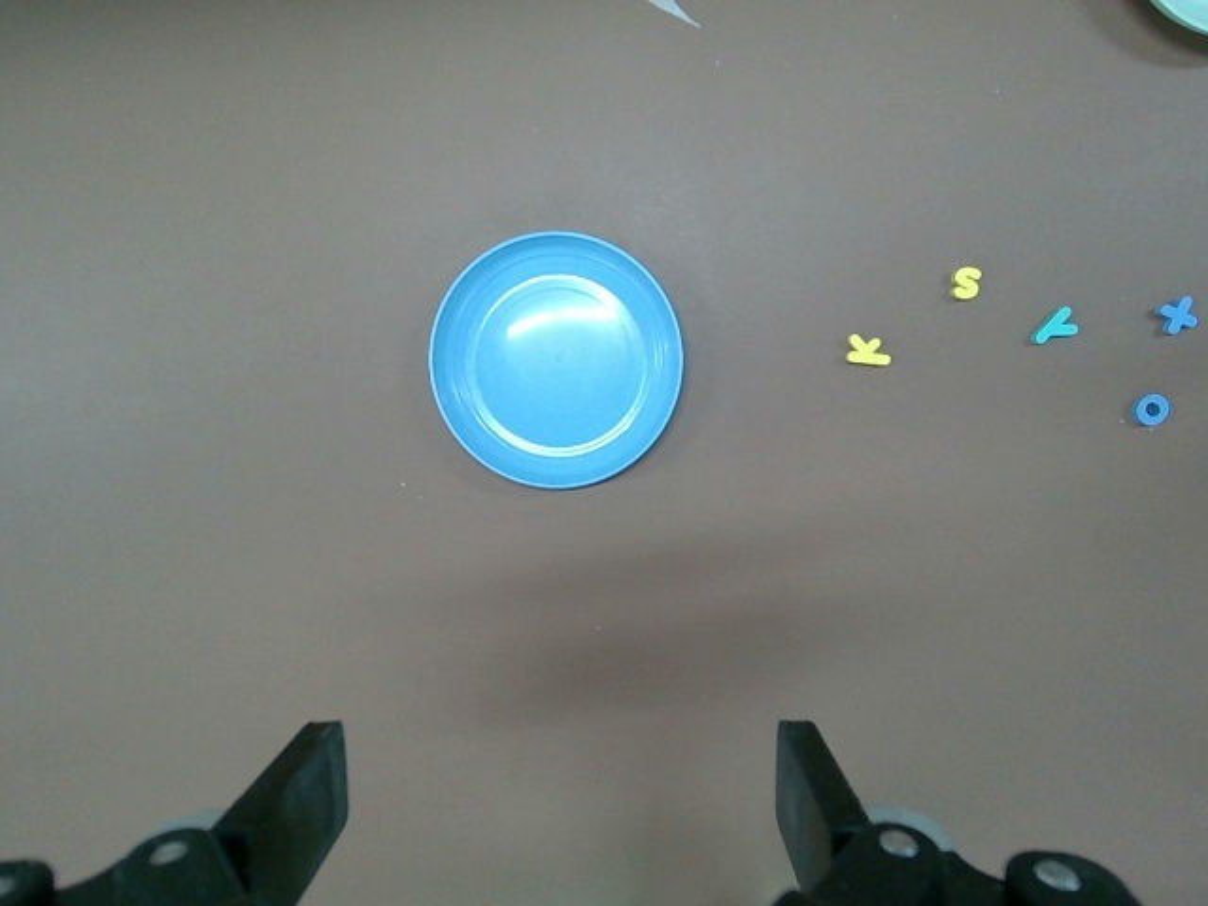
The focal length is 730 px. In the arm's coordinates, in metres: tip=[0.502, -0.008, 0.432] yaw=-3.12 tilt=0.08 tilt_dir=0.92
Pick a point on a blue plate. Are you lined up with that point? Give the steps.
Blue plate: at (555, 353)
Where the gripper would land: (623, 459)
Gap right in the picture ≈ -0.052 m
Gap up in the picture ≈ 0.083 m
Picture right, in the arm's axes = (cos(yaw), sin(yaw)) = (cos(-3.12), sin(-3.12)) = (-1.000, -0.022)
Picture up, in the arm's axes = (-sin(yaw), cos(yaw)) = (0.022, -1.000)
Move = gap right × picture right + gap up × picture up = -0.052 × (-1.000, -0.022) + 0.083 × (0.022, -1.000) = (0.054, -0.082) m
New position = tip + move = (0.502, -0.008) + (0.054, -0.082) = (0.556, -0.090) m
Distance to move = √(0.054² + (-0.082)²) = 0.098 m
Lined up (within 0.02 m)? 0.098 ≥ 0.02, so no
